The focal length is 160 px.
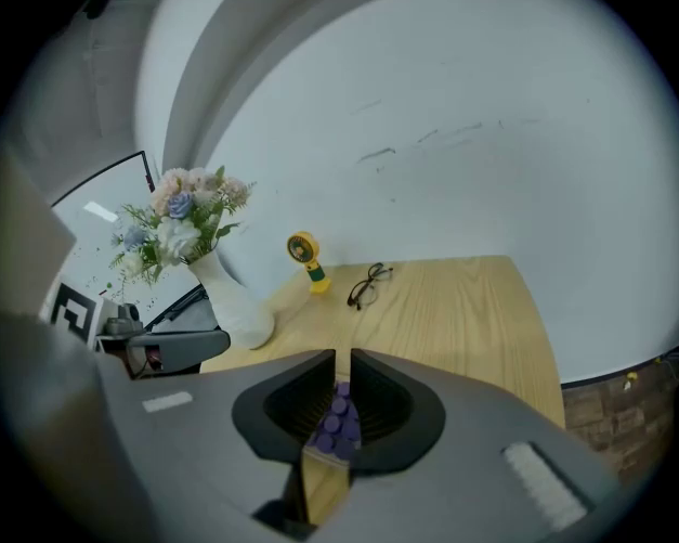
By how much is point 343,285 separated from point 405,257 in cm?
15.8

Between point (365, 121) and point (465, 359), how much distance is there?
1.319 ft

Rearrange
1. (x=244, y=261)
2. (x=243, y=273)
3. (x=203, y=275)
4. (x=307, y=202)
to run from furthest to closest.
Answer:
(x=243, y=273), (x=244, y=261), (x=307, y=202), (x=203, y=275)

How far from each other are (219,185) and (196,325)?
3.458 ft

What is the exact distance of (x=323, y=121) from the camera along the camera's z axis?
10.61 inches

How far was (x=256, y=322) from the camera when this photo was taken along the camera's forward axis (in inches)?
10.96

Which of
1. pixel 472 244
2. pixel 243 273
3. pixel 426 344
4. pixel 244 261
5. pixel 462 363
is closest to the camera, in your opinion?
pixel 462 363

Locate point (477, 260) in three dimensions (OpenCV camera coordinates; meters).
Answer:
(0.268, -0.021, 0.262)

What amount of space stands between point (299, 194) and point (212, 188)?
23.8 cm

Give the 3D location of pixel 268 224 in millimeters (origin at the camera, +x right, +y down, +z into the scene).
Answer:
(-252, -163, 538)

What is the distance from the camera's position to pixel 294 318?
342mm

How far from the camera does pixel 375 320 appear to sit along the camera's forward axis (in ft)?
0.831

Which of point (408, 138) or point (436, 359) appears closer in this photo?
point (436, 359)

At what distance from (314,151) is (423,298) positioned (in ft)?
1.239

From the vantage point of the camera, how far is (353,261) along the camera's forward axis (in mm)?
448

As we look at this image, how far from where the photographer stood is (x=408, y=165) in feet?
0.829

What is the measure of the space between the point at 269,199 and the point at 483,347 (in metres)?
0.594

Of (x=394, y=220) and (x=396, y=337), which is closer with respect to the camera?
(x=396, y=337)

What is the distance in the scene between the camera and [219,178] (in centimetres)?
20.8

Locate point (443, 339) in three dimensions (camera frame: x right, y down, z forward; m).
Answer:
(0.130, 0.086, 0.175)

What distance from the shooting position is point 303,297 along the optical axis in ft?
1.328

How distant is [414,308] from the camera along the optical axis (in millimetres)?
240
